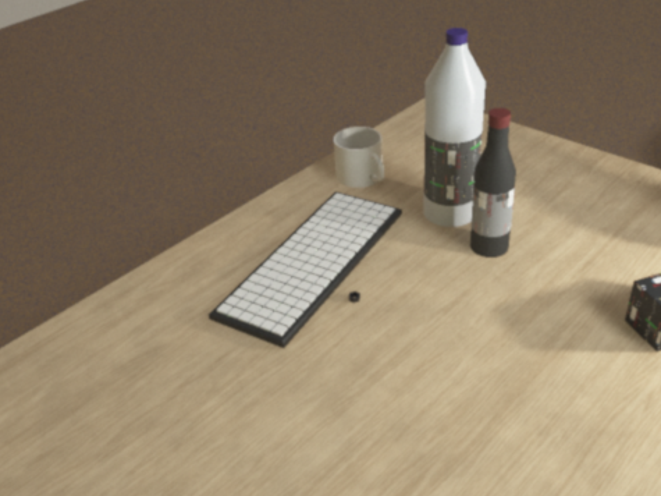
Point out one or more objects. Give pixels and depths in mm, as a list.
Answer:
- keyboard (305, 269): 1142 mm
- mug (358, 162): 1317 mm
- bottle (452, 133): 1133 mm

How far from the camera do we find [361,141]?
1.39 meters

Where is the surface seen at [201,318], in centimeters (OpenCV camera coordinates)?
(-18.8, 10.2, 109.4)

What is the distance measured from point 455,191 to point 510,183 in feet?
0.40

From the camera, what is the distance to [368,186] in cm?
134.9

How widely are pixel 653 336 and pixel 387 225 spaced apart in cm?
43.6

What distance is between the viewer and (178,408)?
37.70 inches

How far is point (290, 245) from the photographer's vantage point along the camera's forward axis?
3.912 feet

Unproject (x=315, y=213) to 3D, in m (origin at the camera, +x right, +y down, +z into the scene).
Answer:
(-0.026, -0.057, 1.265)

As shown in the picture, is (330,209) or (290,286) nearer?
(290,286)

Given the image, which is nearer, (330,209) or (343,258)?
(343,258)

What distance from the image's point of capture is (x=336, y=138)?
1347mm

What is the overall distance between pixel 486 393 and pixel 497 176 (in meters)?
0.32

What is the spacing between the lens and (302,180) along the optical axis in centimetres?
138.0

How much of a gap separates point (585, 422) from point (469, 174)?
0.44 metres

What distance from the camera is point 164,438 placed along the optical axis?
92.1 cm

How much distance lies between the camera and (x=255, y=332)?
3.427ft
